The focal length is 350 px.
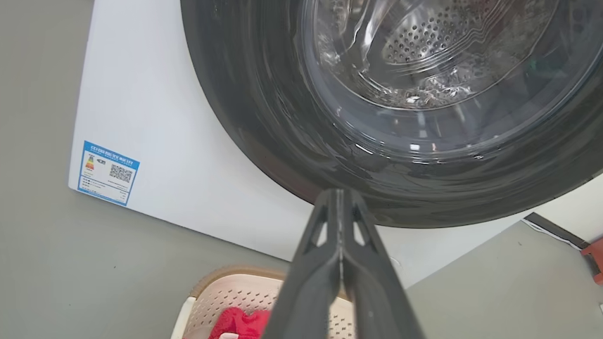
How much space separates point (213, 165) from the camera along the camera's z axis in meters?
0.46

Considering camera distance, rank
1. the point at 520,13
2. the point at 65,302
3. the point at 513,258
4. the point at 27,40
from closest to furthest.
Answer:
the point at 520,13
the point at 65,302
the point at 27,40
the point at 513,258

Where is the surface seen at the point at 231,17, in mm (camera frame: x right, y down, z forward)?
(-59, -130, 291)

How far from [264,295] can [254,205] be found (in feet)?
0.41

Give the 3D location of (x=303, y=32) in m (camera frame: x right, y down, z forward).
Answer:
(0.002, -0.133, 0.324)

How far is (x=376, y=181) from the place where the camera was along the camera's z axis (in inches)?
15.99

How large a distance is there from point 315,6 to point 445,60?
15.8 cm

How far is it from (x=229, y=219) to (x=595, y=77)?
0.50 m

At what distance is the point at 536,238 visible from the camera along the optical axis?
43.21 inches

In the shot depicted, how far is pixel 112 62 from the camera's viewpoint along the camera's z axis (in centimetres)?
36.6

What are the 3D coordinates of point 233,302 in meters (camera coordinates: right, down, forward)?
(-0.085, 0.171, 0.460)

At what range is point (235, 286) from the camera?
1.431ft

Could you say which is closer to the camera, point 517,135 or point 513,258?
point 517,135

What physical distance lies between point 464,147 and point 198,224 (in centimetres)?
40.8

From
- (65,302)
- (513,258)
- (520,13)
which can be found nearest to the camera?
(520,13)

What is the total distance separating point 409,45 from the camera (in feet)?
1.14

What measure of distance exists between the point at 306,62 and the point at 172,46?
0.427ft

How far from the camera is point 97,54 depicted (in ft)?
1.19

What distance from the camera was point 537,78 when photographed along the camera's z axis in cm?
34.0

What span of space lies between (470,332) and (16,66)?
3.385 feet

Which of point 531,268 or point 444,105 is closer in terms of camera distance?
point 444,105

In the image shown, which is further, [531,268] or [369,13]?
[531,268]

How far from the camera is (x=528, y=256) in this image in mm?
1004
